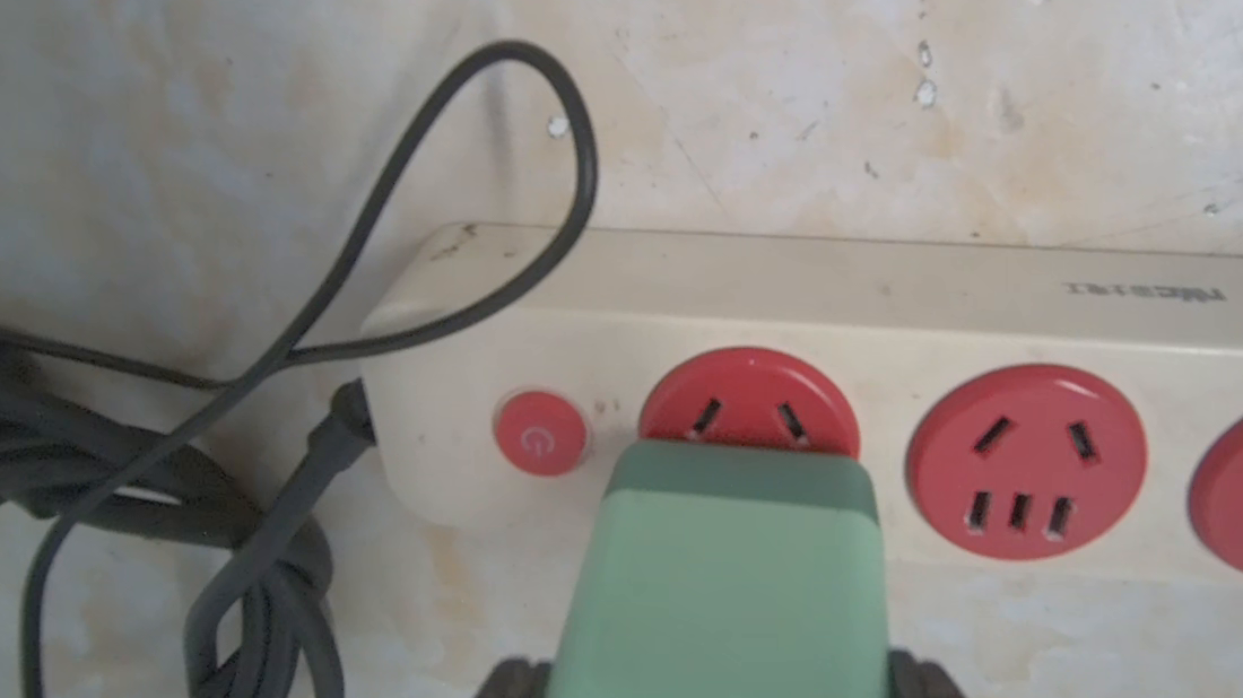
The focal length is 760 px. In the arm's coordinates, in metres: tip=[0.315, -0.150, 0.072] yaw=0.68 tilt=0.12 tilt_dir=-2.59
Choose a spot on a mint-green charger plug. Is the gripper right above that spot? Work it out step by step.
Mint-green charger plug: at (728, 592)
Spot straight below the gripper: (693, 677)
Error right in the picture ≈ 0.005 m
Error up in the picture ≈ 0.013 m
Picture right, in the arm's axes = (cos(yaw), sin(yaw)) = (cos(0.68), sin(0.68)) = (0.778, 0.629)
Picture up, in the arm's axes = (-sin(yaw), cos(yaw)) = (-0.629, 0.778)
Move = error right × picture right + error up × picture up = 0.005 × (0.778, 0.629) + 0.013 × (-0.629, 0.778) = (-0.004, 0.013) m
Goal = tip + move = (0.315, -0.150) + (-0.004, 0.013) = (0.311, -0.137) m
Distance to move = √((-0.004)² + 0.013²) = 0.014 m
Lined up (within 0.02 m)? 0.014 < 0.02, so yes
